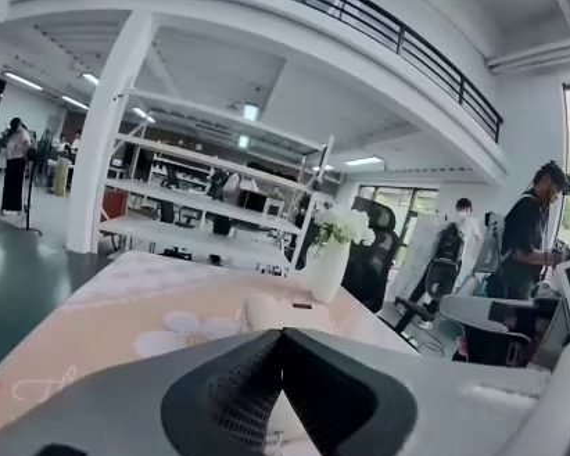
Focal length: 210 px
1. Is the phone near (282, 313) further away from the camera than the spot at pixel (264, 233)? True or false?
false
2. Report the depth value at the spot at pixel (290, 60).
approx. 1.69 m
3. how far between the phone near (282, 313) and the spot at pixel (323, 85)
approx. 2.85 m
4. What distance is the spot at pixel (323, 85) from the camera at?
approx. 2.33 m
